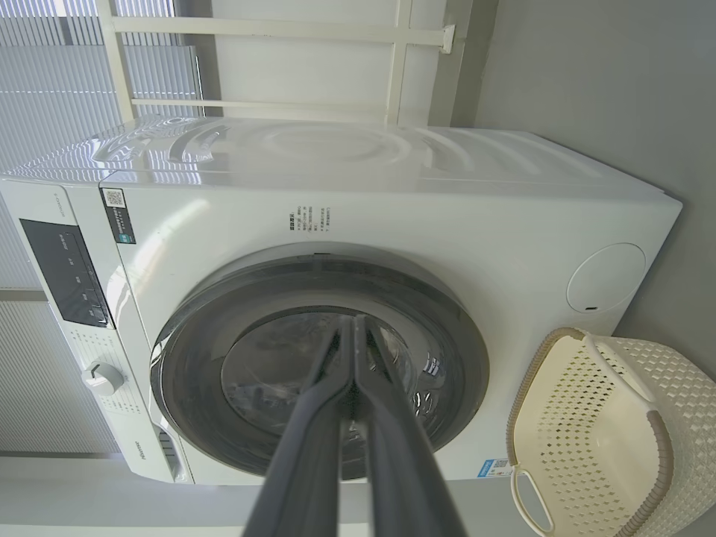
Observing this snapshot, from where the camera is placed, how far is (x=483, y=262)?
0.454m

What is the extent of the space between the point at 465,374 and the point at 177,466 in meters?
0.485

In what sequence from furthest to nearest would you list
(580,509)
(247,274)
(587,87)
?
(587,87)
(580,509)
(247,274)

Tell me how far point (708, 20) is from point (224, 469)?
2.884ft

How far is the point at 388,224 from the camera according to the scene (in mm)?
414

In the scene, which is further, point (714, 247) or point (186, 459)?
point (186, 459)

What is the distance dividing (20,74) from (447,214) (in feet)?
4.163

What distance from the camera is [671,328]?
458mm

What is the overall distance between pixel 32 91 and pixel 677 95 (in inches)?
57.06

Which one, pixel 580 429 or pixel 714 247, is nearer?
pixel 714 247

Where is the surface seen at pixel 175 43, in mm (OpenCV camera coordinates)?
(-501, -621, 972)

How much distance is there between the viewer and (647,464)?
19.78 inches

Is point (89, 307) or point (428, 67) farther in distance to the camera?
point (428, 67)

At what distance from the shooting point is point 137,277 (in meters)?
0.415

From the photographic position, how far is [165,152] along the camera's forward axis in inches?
18.06

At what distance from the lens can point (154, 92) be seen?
102.8 cm

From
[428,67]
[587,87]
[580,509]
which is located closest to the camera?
[580,509]

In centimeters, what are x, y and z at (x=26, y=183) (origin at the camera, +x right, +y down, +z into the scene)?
(-34.2, -8.8, 35.4)

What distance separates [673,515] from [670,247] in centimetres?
30.3

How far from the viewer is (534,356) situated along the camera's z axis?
0.559m

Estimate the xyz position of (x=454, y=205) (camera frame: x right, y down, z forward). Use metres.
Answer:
(0.106, -0.068, 0.405)

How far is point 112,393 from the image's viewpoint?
0.493m

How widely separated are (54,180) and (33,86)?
3.154 feet
